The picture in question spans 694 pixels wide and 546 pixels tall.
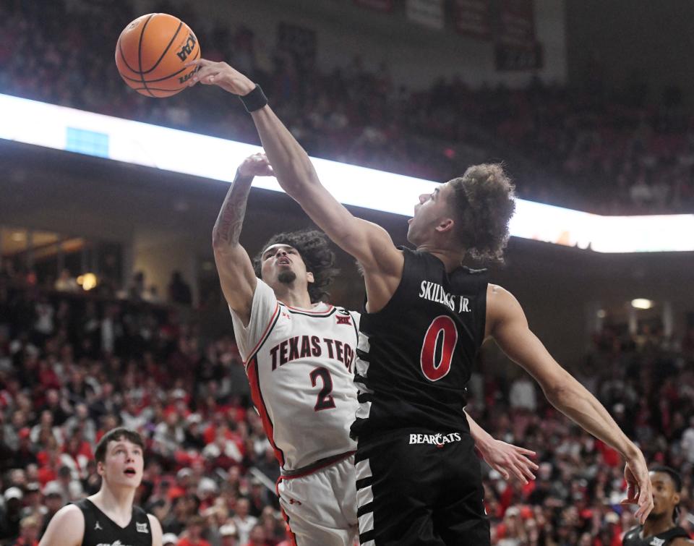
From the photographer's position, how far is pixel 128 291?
19812 mm

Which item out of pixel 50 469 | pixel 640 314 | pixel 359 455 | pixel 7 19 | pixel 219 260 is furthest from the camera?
pixel 640 314

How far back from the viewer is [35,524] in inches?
320

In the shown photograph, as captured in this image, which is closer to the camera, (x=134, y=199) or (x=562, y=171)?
(x=134, y=199)

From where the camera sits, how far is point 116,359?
1469 cm

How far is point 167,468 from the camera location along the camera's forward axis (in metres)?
11.6

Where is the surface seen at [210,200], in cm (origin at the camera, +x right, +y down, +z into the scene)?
(-261, -138, 1797)

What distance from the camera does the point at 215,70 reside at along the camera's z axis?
345 cm

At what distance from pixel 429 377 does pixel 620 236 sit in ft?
65.9

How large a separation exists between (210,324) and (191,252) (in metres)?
2.79

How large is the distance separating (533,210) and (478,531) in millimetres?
18300

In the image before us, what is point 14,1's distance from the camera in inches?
703

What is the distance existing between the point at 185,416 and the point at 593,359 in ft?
44.4

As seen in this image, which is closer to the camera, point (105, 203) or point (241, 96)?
point (241, 96)

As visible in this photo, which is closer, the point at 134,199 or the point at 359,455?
the point at 359,455

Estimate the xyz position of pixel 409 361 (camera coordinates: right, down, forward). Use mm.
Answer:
(223, 318, 3357)

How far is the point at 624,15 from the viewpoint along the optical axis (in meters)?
28.5

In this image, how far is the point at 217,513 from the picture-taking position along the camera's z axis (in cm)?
967

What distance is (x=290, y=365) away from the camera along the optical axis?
4391 millimetres

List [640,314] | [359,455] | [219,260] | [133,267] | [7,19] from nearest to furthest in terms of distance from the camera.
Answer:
[359,455] → [219,260] → [7,19] → [133,267] → [640,314]

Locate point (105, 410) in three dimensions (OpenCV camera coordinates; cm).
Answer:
(-317, 181, 1237)

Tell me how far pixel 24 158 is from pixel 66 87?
1.64 m

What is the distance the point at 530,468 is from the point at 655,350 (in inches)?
821
